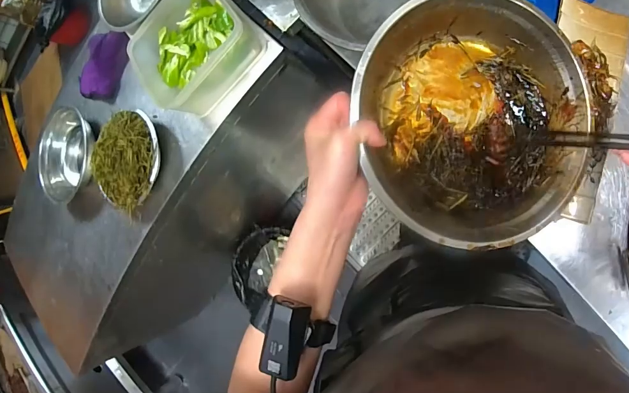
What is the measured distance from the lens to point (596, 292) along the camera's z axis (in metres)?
0.479

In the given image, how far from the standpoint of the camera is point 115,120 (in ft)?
2.162

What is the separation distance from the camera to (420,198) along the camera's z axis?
0.416 metres

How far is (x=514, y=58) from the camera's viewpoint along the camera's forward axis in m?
0.403

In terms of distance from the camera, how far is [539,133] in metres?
0.407

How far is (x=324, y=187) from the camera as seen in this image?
0.335 m

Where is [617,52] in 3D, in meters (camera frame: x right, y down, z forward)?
(0.435, -0.222, 0.424)

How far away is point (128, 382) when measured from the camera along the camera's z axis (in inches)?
54.20

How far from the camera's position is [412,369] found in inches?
9.51

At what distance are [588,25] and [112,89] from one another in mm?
895

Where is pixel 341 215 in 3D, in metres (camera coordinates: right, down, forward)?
(0.024, 0.017, 0.347)

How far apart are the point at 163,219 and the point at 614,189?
0.808m

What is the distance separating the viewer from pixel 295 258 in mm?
346

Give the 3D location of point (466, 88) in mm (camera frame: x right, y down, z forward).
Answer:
(174, -129, 422)
